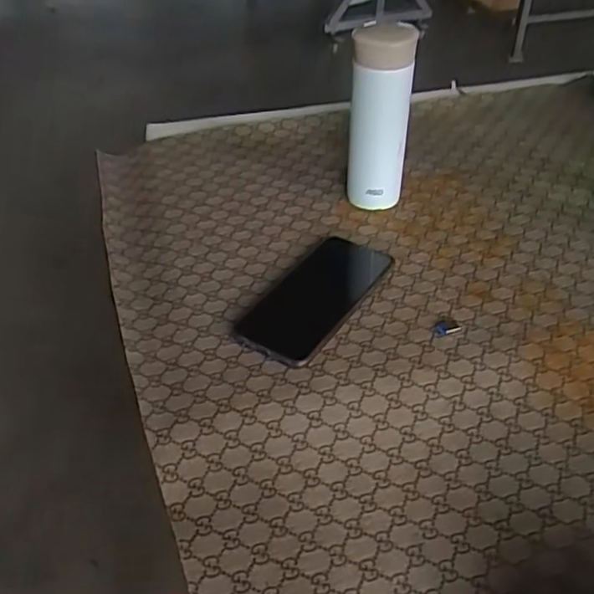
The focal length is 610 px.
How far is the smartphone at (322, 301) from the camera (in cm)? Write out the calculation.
Edges: (365, 245), (266, 353)
Physical span parallel to the image plane: about 13.2 cm
Span in pixels = sqrt((365 - 266)^2 + (353 - 245)^2) = 147 px
Depth = focal length * physical span / span in pixels = 610 * 13.2 / 147 = 54.8 cm
